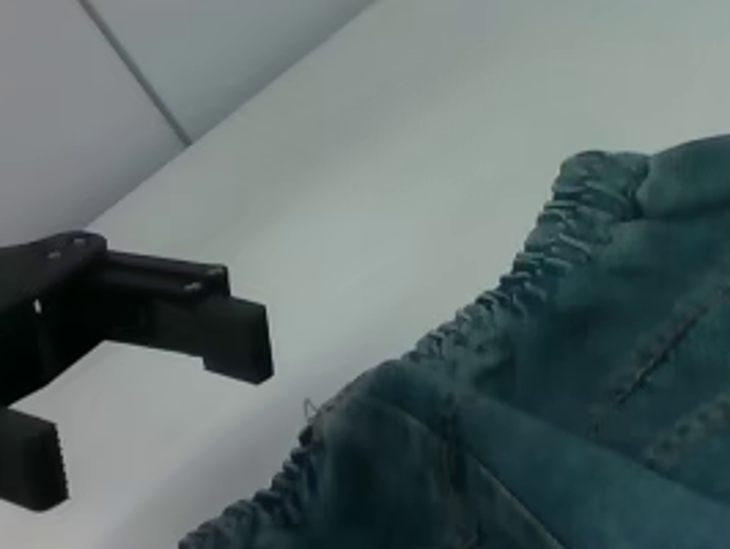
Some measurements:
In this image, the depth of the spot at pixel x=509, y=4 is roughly 84 centimetres.
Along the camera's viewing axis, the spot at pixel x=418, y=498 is 50 centimetres out.
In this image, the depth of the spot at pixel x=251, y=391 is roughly 65 centimetres.
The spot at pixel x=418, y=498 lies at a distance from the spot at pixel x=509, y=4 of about 41 centimetres.
